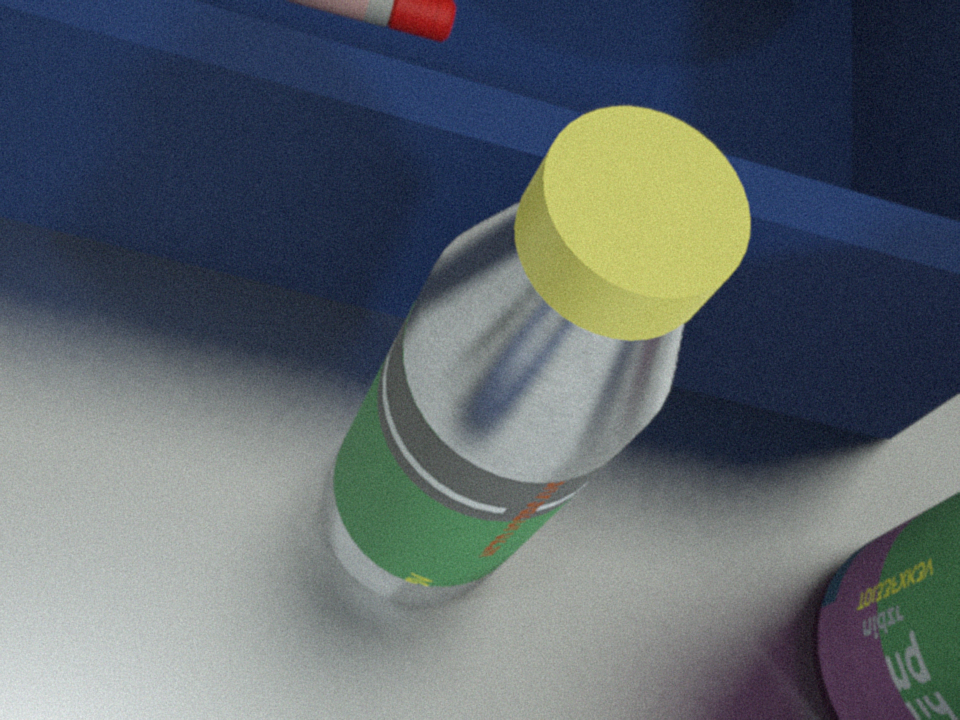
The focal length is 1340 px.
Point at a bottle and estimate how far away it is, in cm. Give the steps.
Pixel: (533, 354)
Edges: (436, 264), (621, 448)
Size in pixels = sqrt((621 - 436)^2 + (448 - 264)^2) = 261 px
Real size: about 4.1 cm
Depth = focal length * real size / size in pixels = 1340 * 4.1 / 261 = 21.0 cm
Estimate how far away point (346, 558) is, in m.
0.284
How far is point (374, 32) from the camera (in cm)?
34.6
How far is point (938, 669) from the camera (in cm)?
26.4
